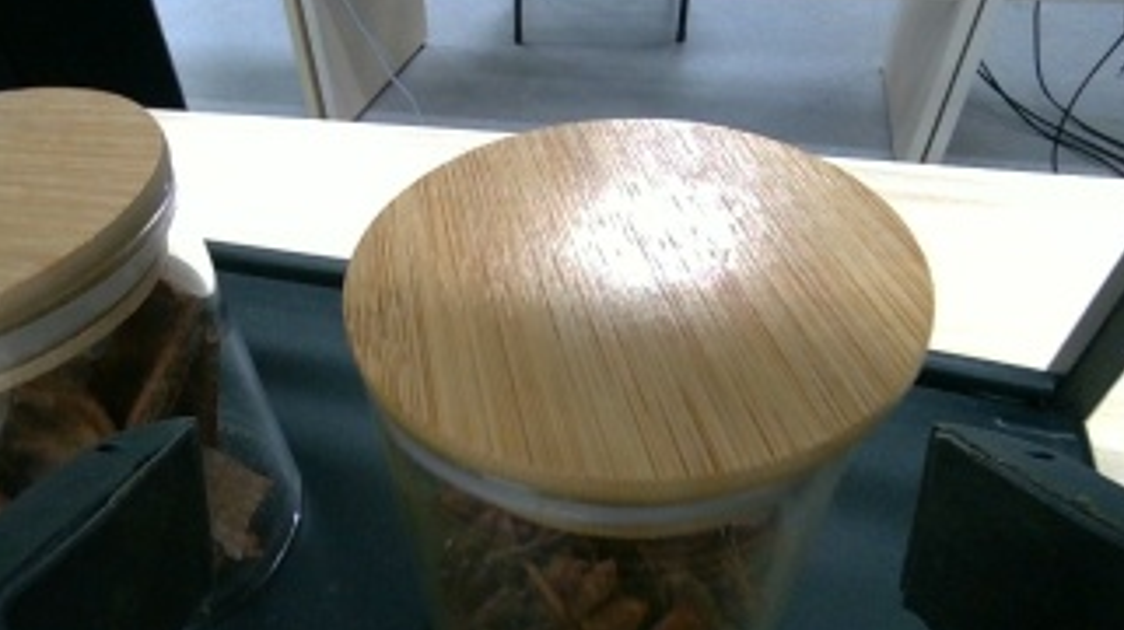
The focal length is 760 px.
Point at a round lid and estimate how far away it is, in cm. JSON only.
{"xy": [639, 288], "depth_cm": 8.8}
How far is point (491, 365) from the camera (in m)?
0.08
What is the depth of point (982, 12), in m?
1.19
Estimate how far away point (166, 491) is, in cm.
7.4
